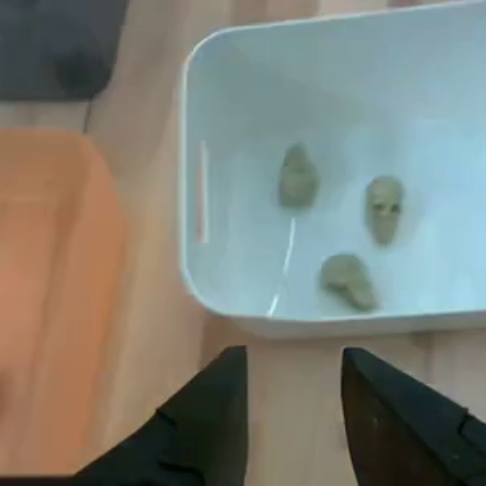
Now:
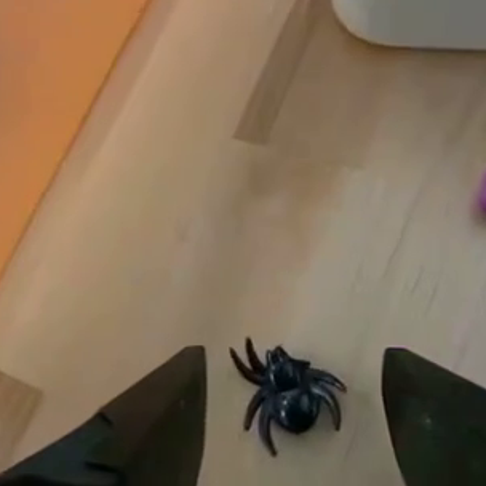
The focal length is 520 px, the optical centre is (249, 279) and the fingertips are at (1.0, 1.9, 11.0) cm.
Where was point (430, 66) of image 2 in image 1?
[300, 347]
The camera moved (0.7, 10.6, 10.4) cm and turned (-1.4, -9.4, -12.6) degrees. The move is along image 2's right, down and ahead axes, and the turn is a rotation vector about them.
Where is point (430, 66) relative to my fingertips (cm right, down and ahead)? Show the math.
Same point in image 1: (300, 347)
Lens distortion: small
Without the rotation = (300, 347) rotated by (1.4, 9.4, 12.6) degrees = (372, 355)
Shift in y = 355 − 66 = 289 px
Pixels from centre = 355 − 279 = 76 px
Depth = (focal length × move down − pixels from centre × move ahead) / shift = (520 × 10.6 − 76 × 10.4) / 289 = (5512 − 790.4) / 289 = 4721.6 / 289 = 16.3 cm
Right of the camera = (x − centre x) × depth / focal length = (430 − 249) × 16.3 / 520 = 5.7 cm
Down from the camera = (y − centre y) × depth / focal length = (66 − 279) × 16.3 / 520 = -6.7 cm
Offset = (right, down, depth) − fingertips = (5.7, -6.7, 16.3) − (1.0, 1.9, 11.0) = (4.7, -8.6, 5.3) cm
Would the fingertips close on that exact spot? no
